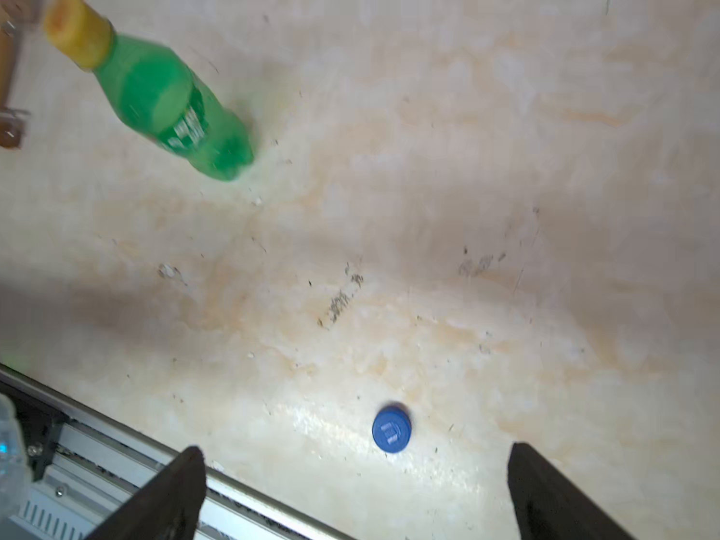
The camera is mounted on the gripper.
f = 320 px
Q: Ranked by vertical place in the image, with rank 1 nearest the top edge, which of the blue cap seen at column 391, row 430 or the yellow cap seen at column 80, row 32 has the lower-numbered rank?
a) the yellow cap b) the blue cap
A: a
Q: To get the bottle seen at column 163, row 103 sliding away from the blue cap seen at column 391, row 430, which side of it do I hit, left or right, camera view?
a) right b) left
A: a
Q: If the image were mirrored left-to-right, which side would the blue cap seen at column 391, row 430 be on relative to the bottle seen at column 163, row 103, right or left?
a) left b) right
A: a
